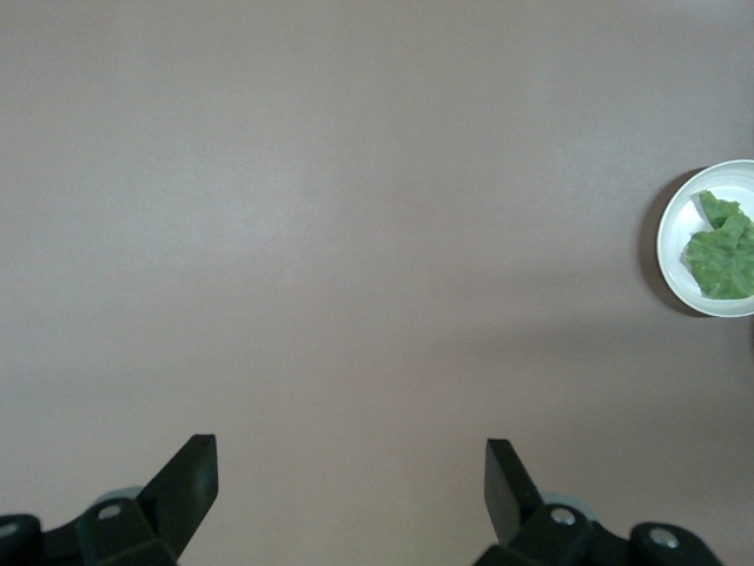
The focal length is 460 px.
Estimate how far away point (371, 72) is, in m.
0.58
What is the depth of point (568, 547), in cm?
9.4
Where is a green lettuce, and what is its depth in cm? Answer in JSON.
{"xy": [719, 254], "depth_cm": 58.5}
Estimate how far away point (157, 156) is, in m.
0.60
